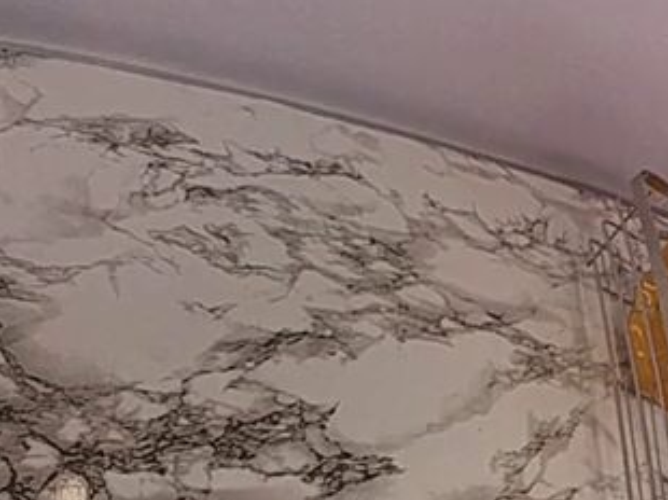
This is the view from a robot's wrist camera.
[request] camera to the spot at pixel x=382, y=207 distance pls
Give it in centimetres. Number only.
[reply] 58.6
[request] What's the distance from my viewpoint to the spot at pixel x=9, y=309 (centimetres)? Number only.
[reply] 38.6
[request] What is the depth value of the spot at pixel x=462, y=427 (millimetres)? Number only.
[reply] 481
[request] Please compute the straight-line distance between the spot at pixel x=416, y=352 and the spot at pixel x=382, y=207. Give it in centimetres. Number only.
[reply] 13.5
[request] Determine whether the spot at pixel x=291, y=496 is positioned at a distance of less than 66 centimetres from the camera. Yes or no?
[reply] yes
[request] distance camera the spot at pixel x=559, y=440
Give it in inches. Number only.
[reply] 20.3
